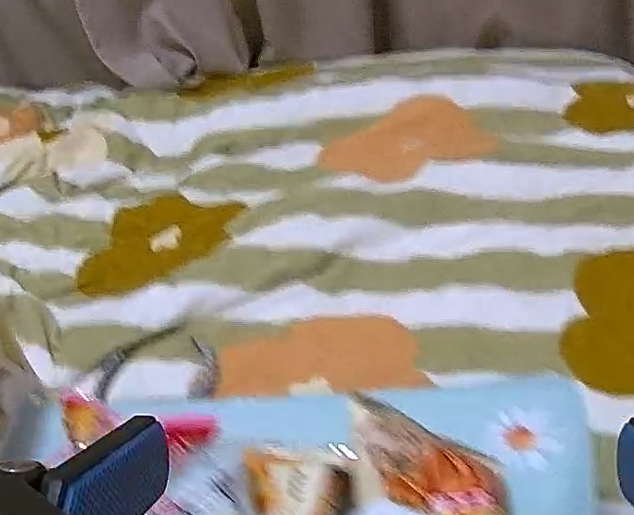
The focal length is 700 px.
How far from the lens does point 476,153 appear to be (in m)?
1.027

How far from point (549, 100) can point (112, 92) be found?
0.912 metres

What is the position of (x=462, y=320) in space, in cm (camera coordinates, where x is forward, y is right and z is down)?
(78.3, 16.4, 7.1)

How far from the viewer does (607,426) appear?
24.90 inches

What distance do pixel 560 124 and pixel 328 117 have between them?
38.5cm

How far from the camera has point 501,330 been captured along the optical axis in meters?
0.761

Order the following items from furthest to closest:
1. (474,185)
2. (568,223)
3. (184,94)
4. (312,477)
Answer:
(184,94) → (474,185) → (568,223) → (312,477)

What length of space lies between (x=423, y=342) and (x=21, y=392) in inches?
17.24

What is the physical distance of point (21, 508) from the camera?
0.263 feet

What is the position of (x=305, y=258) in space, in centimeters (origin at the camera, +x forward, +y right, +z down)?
(89.5, -1.5, 0.1)

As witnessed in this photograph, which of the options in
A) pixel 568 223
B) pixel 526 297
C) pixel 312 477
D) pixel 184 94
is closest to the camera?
pixel 312 477

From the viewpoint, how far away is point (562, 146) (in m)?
1.020

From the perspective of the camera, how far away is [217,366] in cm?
78.8

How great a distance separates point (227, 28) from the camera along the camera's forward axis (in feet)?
4.617

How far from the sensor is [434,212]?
95.2 cm

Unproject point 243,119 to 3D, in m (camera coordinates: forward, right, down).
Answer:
(1.215, -0.131, -0.243)

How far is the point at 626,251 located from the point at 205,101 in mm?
817

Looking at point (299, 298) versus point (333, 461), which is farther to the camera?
point (299, 298)

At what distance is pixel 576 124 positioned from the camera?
3.504 feet

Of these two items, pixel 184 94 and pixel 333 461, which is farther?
pixel 184 94

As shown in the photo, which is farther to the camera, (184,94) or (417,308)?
(184,94)

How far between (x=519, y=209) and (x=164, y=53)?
2.780ft

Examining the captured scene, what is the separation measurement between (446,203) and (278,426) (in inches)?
21.96
